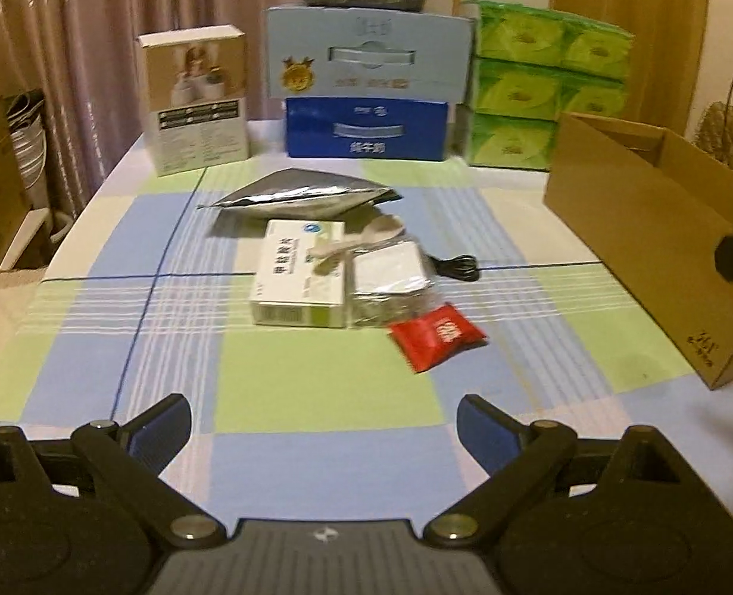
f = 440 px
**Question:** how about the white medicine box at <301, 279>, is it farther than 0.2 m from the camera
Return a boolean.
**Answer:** True

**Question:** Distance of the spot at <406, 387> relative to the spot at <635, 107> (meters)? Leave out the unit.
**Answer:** 0.953

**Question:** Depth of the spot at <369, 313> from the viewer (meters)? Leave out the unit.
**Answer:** 0.344

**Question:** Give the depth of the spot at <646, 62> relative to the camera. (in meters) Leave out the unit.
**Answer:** 0.762

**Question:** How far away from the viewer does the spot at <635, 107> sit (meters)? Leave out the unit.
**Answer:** 0.833

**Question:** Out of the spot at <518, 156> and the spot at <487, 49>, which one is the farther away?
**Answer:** spot at <518, 156>

